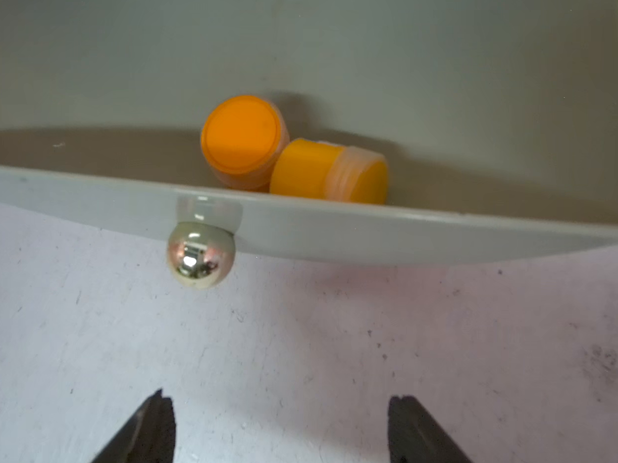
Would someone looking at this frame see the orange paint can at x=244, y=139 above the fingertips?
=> yes
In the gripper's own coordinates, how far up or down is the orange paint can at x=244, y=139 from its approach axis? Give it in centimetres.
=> 6.0 cm up
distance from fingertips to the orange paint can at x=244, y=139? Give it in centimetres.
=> around 8.6 cm
